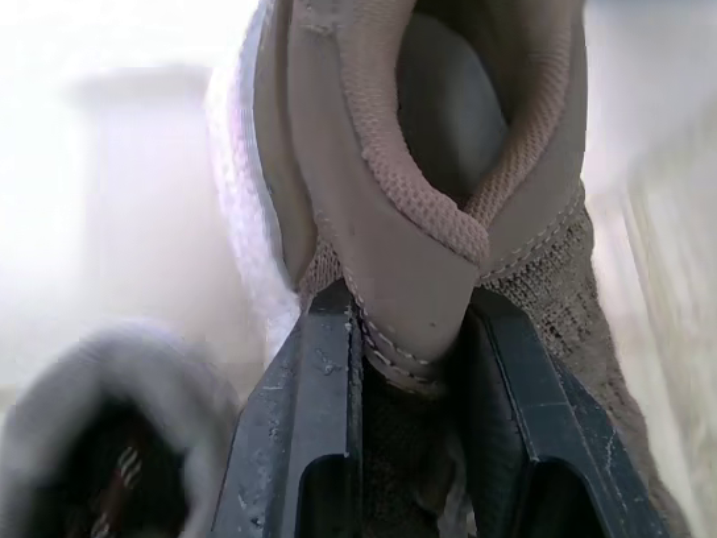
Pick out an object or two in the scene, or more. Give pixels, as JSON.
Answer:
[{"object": "tan shoe", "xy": [421, 137]}]

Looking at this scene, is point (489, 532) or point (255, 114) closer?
point (489, 532)

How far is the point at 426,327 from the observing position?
7.5 centimetres

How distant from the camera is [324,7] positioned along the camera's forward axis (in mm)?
71

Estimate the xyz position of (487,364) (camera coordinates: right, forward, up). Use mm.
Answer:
(17, 70, -13)

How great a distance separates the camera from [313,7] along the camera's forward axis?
2.85 inches

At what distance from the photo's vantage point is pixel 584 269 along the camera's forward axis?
3.90 inches

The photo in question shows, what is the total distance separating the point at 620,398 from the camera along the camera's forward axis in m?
0.092

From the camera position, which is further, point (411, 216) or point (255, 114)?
point (255, 114)

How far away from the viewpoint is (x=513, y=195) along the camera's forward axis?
0.273 feet

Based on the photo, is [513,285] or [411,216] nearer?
[411,216]

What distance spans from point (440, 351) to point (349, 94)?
3.9 cm

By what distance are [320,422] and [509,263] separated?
0.150ft

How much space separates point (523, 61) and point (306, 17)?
0.132ft

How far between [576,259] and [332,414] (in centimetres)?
5.9

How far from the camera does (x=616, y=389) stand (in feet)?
0.303

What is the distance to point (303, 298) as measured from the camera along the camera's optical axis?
4.12 inches

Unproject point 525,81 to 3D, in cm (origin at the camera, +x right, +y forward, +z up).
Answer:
(2.9, 9.0, 3.3)
